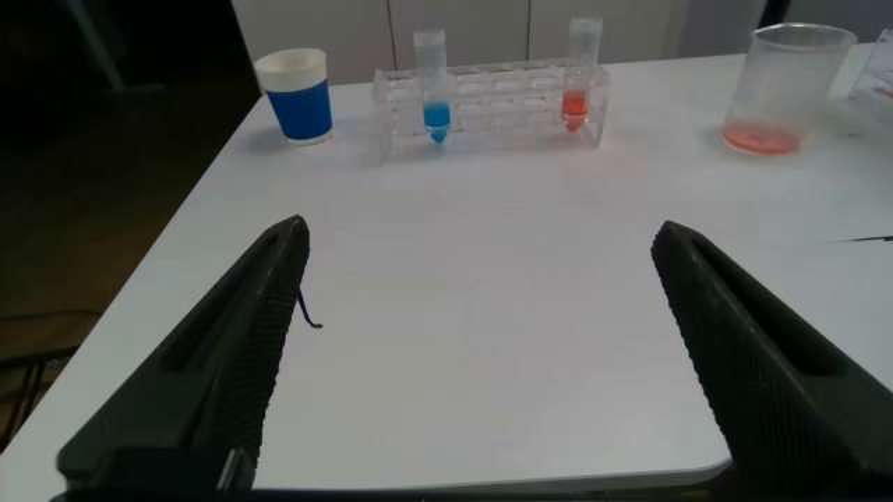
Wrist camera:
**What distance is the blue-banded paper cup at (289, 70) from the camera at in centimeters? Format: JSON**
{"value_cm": 47}

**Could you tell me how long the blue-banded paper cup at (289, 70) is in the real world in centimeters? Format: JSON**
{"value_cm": 11}

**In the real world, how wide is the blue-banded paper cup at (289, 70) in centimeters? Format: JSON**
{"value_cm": 6}

